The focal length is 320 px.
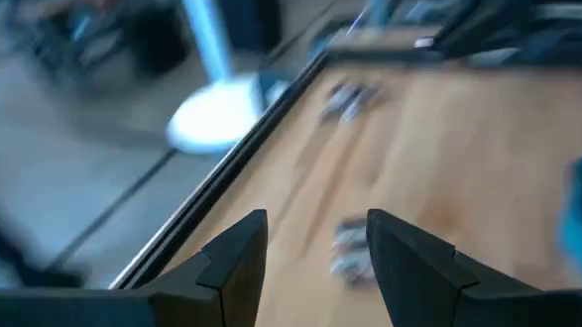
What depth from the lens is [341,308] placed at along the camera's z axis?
277mm

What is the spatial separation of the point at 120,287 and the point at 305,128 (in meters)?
0.326

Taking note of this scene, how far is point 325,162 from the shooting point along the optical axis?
0.436 metres

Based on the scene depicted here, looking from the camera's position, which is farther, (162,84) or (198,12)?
(162,84)

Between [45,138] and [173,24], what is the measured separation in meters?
1.625

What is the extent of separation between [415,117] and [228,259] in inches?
18.34

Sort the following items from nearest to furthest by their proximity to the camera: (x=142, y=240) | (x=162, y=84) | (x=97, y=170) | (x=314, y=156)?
(x=314, y=156)
(x=142, y=240)
(x=97, y=170)
(x=162, y=84)

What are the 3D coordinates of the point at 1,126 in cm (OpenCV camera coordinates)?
(-268.1, -34.4, 296.2)

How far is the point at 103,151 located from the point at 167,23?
63.84 inches

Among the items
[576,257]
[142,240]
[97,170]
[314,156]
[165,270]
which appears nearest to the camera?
[576,257]

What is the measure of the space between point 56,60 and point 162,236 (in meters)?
3.611

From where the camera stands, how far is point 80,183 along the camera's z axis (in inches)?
81.50

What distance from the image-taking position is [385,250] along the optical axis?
0.294 ft

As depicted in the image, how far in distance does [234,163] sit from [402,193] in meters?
0.222

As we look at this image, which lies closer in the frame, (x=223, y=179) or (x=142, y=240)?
(x=223, y=179)

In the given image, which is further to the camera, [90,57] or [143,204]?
[90,57]

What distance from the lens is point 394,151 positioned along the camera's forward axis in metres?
0.429

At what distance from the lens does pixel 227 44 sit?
3268 mm

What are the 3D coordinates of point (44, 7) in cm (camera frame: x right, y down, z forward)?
(-215.3, -136.2, 280.6)

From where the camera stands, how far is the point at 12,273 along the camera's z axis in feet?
3.997

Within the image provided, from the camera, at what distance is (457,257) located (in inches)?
2.78

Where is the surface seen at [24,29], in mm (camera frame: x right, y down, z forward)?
(-2369, -1193, 2856)

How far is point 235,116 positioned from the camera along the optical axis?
38.19 inches
